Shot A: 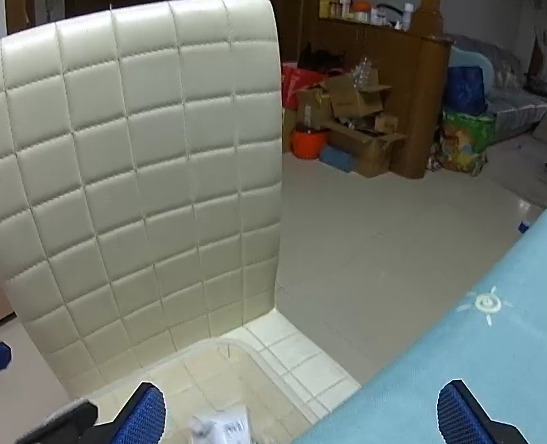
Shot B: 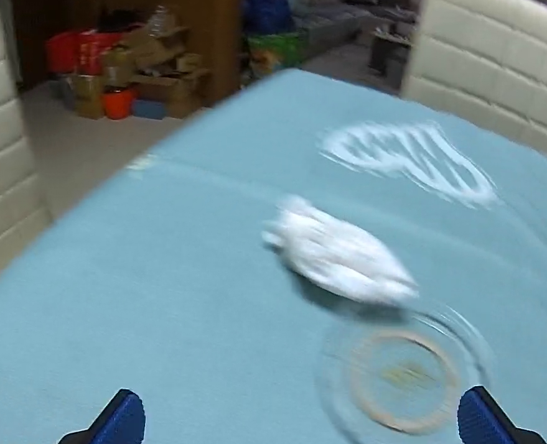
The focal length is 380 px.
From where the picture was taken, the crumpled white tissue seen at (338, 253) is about 0.19 meters away.
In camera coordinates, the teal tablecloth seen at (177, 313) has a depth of 0.19 meters.
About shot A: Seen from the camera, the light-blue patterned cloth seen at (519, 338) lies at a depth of 0.23 meters.
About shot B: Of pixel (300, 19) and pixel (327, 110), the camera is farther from pixel (300, 19).
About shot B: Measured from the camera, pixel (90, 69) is 2.01 meters away.
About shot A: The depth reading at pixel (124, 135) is 0.39 meters.
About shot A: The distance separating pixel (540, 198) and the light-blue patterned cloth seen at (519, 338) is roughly 2.54 meters.
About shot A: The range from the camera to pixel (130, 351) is 0.51 meters.
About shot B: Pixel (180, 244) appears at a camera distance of 0.23 meters.
